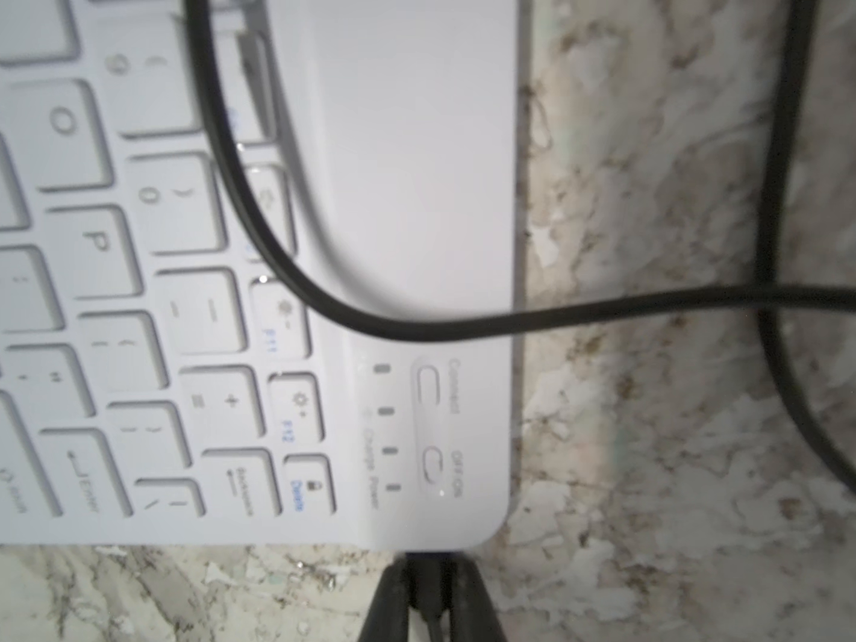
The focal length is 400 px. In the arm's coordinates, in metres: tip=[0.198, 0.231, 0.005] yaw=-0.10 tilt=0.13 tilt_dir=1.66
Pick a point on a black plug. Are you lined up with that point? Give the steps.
Black plug: at (425, 584)
Spot straight below the gripper: (421, 589)
Offset right in the image ≈ 0.001 m
Offset up in the image ≈ 0.003 m
Image right, in the arm's axes = (cos(yaw), sin(yaw)) = (cos(-0.10), sin(-0.10)) = (0.995, -0.100)
Image up, in the arm's axes = (-sin(yaw), cos(yaw)) = (0.100, 0.995)
Move = offset right · image right + offset up · image up = 0.001 · (0.995, -0.100) + 0.003 · (0.100, 0.995) = (0.001, 0.003) m
Target = tip + move = (0.198, 0.231) + (0.001, 0.003) = (0.199, 0.234) m
Length of the move = √(0.001² + 0.003²) = 0.003 m
Lined up (within 0.02 m)? 0.003 < 0.02, so yes
